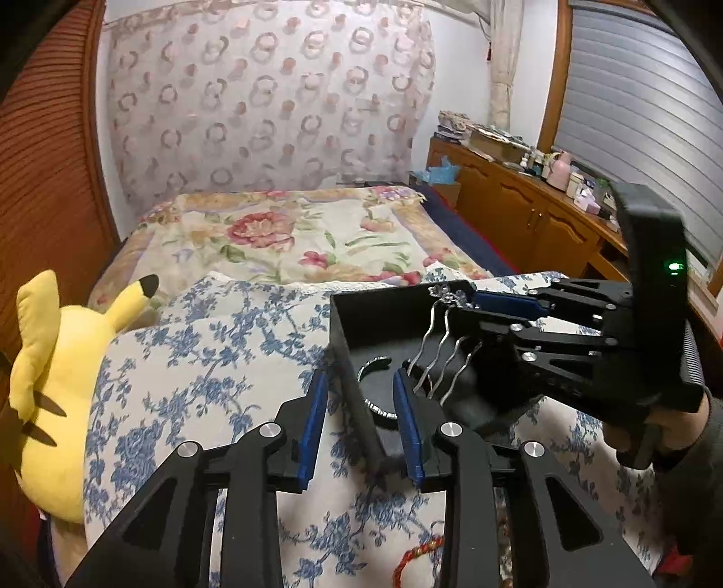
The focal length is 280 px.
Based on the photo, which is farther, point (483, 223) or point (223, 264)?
point (483, 223)

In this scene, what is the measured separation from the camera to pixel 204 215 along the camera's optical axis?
0.976m

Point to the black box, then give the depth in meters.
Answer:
(362,317), 0.226 meters

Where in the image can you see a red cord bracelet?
[417, 561]

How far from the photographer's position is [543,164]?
4.400 feet

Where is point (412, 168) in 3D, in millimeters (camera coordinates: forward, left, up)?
(2044, -419, 1136)

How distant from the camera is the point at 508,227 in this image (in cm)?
144.0

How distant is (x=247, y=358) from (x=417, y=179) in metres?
1.894

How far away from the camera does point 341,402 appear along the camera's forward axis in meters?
0.208

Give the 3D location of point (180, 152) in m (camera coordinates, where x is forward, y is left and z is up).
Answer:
(1.357, 1.206, 1.038)

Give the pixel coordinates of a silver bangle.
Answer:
(377, 385)

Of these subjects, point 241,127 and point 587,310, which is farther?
point 241,127

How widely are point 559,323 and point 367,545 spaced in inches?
13.36

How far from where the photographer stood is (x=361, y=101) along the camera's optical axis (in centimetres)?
155.5

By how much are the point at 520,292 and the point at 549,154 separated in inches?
64.38

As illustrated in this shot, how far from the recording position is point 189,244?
2.687 ft

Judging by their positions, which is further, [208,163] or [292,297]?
[208,163]

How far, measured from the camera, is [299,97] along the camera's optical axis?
1.420 m

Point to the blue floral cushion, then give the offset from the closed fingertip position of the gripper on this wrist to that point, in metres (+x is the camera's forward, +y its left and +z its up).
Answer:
[204, 362], offset (0.085, 0.139, -0.014)

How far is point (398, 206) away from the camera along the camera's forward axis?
119.5 centimetres

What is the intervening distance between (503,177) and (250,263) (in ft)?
4.868

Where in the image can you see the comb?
(447, 323)
